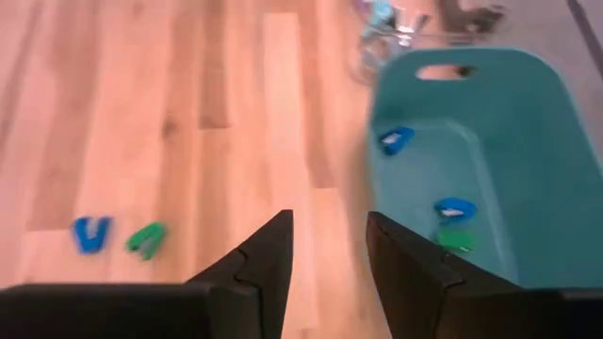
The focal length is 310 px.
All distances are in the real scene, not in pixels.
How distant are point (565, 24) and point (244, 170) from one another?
536mm

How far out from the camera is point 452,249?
0.338 m

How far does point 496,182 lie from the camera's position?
1.192 ft

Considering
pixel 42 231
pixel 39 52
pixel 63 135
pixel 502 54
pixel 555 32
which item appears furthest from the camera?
pixel 555 32

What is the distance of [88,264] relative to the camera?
32.1 cm

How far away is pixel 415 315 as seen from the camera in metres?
0.070

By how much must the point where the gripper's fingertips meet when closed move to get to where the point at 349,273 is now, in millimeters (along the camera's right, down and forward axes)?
(39, 92, 224)

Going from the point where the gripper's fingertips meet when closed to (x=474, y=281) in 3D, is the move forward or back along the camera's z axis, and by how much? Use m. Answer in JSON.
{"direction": "back", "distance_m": 0.050}

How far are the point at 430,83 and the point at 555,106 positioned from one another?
11.7 cm

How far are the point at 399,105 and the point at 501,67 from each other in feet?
0.348

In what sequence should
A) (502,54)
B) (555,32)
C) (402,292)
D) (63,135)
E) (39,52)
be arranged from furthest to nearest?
(555,32) → (39,52) → (63,135) → (502,54) → (402,292)

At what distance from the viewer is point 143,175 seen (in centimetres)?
35.5

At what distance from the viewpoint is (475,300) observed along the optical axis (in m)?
0.049

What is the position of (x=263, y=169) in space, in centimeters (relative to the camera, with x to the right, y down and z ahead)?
(-4.8, -0.2, 36.6)

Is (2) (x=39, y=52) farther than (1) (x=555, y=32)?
No

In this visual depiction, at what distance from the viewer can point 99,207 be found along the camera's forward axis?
1.115 ft

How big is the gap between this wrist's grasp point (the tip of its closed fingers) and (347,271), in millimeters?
245

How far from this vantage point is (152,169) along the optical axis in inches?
14.11

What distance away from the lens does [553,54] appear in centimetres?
44.9

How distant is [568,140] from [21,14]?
2.213 feet

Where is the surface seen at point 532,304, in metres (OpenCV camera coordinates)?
(0.029, 0.017, 0.038)

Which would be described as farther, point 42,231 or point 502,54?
point 42,231

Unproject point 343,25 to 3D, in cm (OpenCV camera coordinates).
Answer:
(5.7, -21.2, 44.3)

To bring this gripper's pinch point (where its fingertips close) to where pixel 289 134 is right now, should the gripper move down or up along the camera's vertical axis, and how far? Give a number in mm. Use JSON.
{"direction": "up", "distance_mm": 65}

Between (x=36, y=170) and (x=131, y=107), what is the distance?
0.411 feet

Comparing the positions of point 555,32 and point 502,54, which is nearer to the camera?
point 502,54

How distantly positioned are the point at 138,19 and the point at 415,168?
0.429 meters
